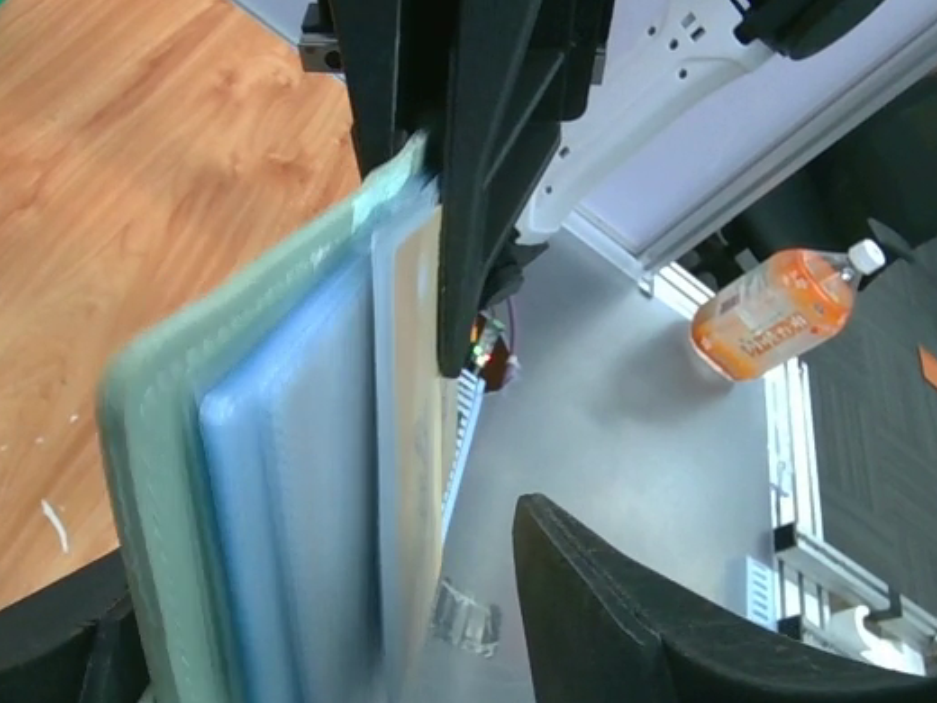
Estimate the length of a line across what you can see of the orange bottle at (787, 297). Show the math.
True span ≈ 10.7 cm
Endpoints: (764, 261), (817, 345)
Span in pixels = √((817 − 764)² + (345 − 261)²) = 99 px
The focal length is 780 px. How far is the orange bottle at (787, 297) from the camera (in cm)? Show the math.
Distance from the camera = focal length × true span ÷ span in pixels = 780 × 10.7 ÷ 99 = 84.3 cm
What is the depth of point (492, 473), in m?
0.657
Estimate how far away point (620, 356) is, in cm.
83.3
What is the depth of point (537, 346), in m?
0.766
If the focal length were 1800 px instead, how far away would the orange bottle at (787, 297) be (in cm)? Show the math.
Distance from the camera = focal length × true span ÷ span in pixels = 1800 × 10.7 ÷ 99 = 194.5 cm
